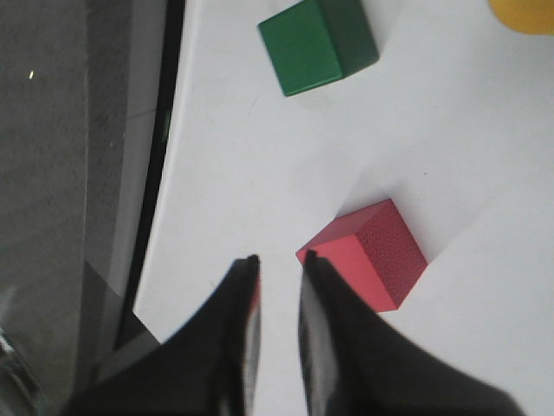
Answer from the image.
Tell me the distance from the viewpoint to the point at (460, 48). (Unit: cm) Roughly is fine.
25 cm
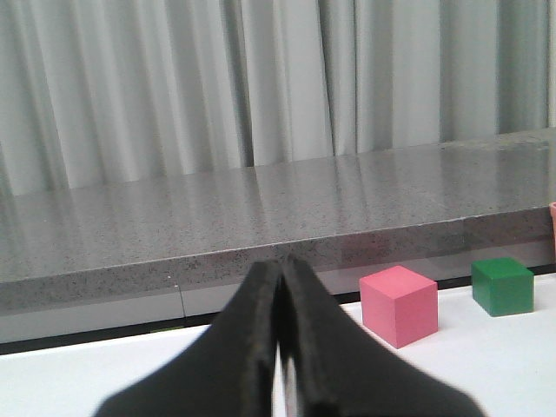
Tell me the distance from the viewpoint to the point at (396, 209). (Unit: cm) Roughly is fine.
63 cm
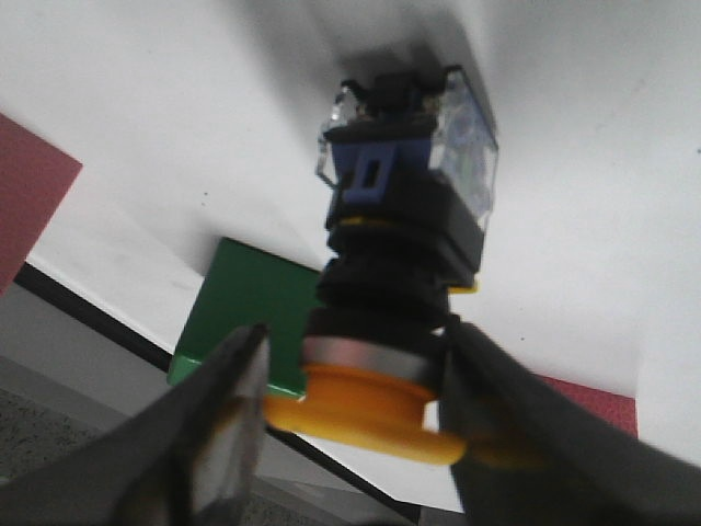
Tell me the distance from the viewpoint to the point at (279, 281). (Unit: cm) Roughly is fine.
21 cm
